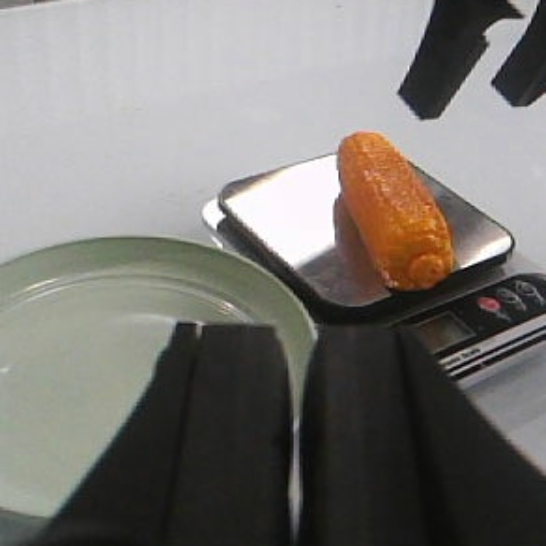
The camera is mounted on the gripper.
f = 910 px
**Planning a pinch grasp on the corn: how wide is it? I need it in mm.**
around 44 mm

